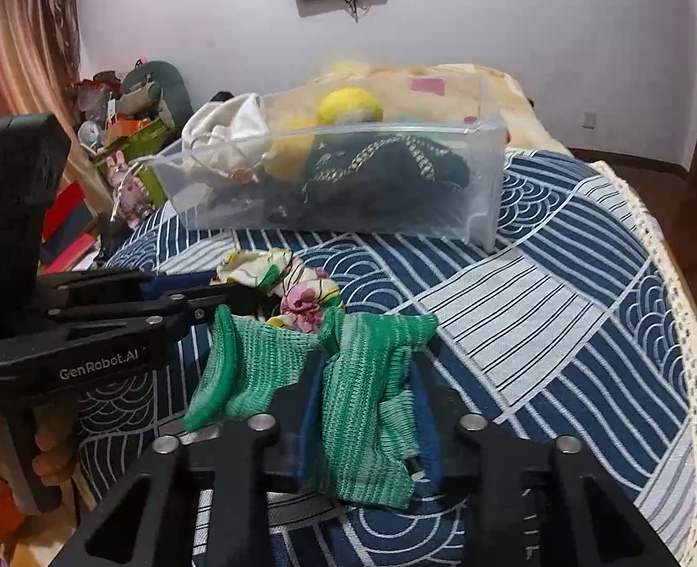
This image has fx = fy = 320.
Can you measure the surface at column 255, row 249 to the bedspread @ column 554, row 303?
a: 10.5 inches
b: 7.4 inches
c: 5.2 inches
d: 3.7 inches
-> b
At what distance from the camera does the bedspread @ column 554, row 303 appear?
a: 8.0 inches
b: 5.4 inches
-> b
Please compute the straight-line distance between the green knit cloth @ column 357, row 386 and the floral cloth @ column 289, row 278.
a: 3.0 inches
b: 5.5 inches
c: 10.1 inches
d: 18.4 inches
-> a
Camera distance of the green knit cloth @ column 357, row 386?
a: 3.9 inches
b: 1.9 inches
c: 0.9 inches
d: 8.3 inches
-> a
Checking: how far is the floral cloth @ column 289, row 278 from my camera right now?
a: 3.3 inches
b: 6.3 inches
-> b
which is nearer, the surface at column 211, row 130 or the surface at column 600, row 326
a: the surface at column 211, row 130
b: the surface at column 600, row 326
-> b
